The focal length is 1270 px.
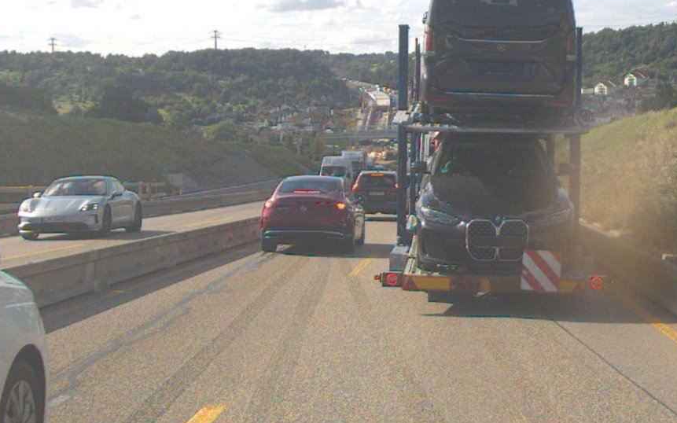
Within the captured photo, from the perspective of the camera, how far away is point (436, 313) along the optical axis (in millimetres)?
14138

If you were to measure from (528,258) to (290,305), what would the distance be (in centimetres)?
325

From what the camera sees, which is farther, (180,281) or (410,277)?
(180,281)

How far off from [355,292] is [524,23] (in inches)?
175

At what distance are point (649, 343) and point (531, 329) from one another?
1466 millimetres

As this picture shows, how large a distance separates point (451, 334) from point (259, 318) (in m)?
2.37

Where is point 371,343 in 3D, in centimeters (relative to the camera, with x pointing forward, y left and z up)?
(1173, -31, -115)

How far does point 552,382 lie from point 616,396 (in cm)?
73

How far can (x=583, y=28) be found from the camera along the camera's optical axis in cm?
1432

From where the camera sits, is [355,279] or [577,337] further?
[355,279]

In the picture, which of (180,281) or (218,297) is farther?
(180,281)

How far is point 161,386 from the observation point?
9422mm

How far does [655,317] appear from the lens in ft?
44.9

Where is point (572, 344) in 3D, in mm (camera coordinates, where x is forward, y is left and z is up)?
(11655, -2157, -1184)

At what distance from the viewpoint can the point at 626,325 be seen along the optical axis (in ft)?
42.4

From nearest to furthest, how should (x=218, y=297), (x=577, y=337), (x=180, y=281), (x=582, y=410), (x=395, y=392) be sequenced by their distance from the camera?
(x=582, y=410) → (x=395, y=392) → (x=577, y=337) → (x=218, y=297) → (x=180, y=281)

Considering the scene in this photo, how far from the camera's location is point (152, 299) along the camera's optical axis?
51.1 feet

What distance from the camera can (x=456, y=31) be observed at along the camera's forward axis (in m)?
14.4

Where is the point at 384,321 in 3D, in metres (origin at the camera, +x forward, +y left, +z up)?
(13.57, -0.49, -1.12)

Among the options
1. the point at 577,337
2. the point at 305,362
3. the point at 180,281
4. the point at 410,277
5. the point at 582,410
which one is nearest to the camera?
the point at 582,410

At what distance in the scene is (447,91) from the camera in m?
14.4

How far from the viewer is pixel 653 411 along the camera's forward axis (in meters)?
8.13

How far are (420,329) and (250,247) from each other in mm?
14039
